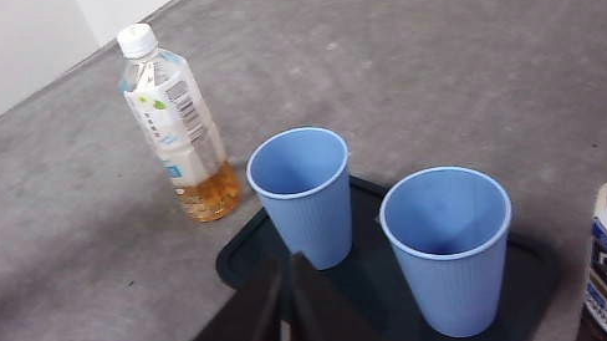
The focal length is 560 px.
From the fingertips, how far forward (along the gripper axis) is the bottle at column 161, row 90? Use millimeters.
350
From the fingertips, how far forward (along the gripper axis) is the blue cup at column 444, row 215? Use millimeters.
269
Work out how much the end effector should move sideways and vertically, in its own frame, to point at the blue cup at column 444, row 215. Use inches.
right: 4.8 / down: 5.3
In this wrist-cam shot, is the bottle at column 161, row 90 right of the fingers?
no
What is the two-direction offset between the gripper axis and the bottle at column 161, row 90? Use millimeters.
left: 102 / down: 60
